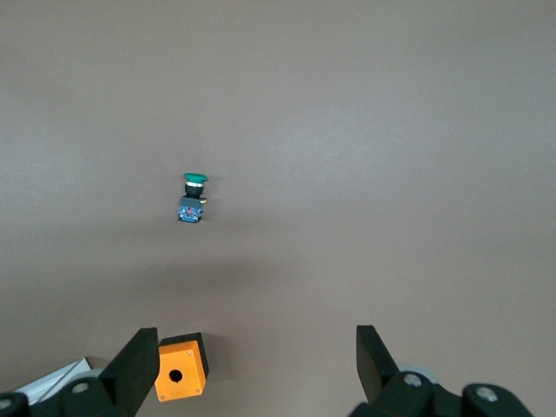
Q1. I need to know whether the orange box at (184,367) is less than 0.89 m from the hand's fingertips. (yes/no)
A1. yes

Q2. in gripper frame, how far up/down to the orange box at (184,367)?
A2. down by 0.231 m

